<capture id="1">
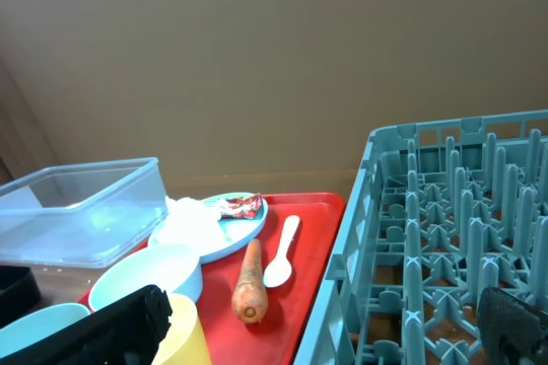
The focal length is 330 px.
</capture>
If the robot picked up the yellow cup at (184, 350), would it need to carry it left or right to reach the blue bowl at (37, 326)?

Left

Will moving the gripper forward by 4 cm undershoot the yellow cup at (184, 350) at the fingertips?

Yep

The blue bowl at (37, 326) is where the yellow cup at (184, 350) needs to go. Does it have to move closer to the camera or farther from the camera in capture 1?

Farther

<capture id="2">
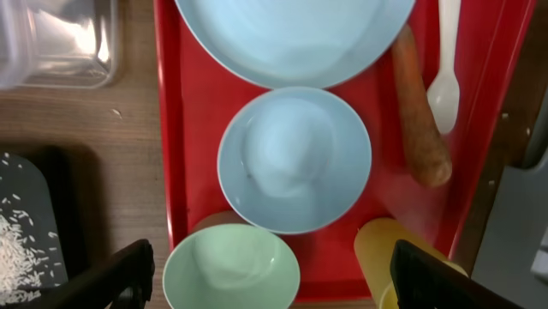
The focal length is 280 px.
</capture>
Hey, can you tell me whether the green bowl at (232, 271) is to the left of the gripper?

Yep

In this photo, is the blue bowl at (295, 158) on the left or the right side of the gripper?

Right

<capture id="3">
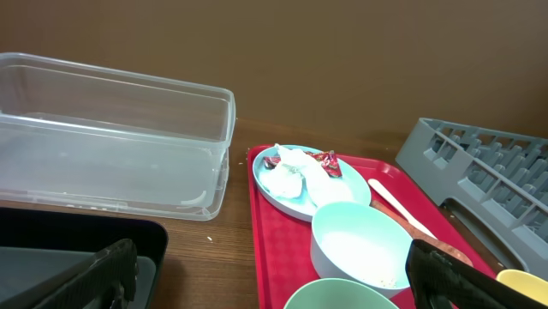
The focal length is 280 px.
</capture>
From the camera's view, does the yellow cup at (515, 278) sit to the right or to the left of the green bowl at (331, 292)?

Right

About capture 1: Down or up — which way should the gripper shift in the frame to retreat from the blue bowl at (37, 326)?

Up

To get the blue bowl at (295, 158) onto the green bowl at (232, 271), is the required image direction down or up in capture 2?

Down

